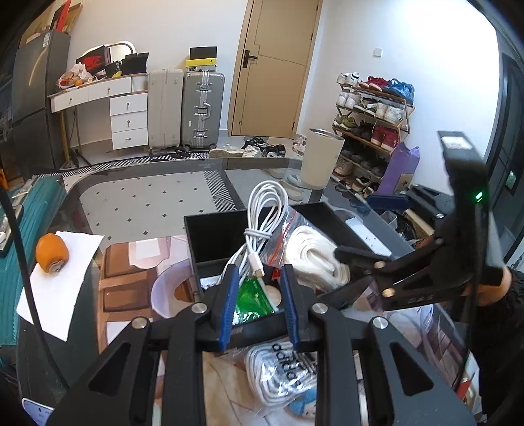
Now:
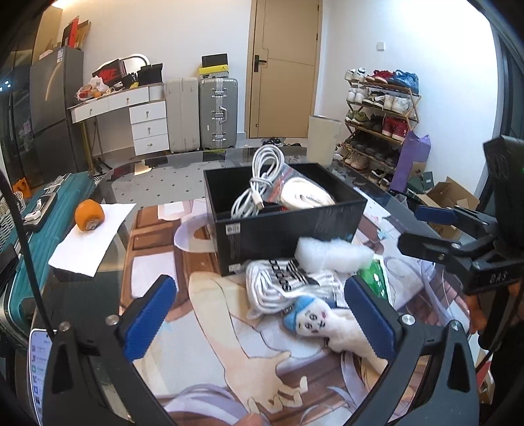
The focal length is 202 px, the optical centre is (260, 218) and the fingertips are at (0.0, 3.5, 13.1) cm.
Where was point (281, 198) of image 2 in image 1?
[285, 260]
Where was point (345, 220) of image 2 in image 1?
[357, 288]
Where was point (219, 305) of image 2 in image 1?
[218, 393]
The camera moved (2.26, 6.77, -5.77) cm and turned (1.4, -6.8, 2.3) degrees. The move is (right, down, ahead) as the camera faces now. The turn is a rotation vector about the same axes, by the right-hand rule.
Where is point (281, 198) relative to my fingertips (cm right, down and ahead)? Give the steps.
In image 1: (285, 260)
Lens distortion: small
Without the rotation = (285, 260) rotated by (-1.4, 6.8, -2.3) degrees = (312, 265)
Shift in y = 265 - 198 = 67 px
Pixels from centre = 265 - 218 = 47 px
Depth = (focal length × move down - pixels from centre × move ahead) / shift = (202 × 6.77 - 47 × (-5.77)) / 67 = (1367.54 - (-271.19)) / 67 = 1638.73 / 67 = 24.5 cm
Right of the camera = (x - centre x) × depth / focal length = (281 - 260) × 24.5 / 202 = 2.5 cm
Down from the camera = (y - centre y) × depth / focal length = (198 - 218) × 24.5 / 202 = -2.4 cm
From the fingertips = (right, down, depth) - fingertips = (2.5, -2.4, 24.5) - (0.0, 3.5, 13.1) = (2.5, -5.9, 11.4) cm
Is that point where the fingertips would close? no
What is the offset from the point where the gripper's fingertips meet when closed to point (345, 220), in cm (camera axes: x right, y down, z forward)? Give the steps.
In image 1: (357, 288)
Lens distortion: too large to triangulate
Estimated depth ≈ 21.9 cm
Right of the camera ≈ 9.8 cm
Down from the camera ≈ 0.3 cm
From the fingertips = (right, down, depth) - fingertips = (9.8, 0.3, 21.9) - (0.0, 3.5, 13.1) = (9.8, -3.2, 8.8) cm
Is that point where the fingertips would close? no
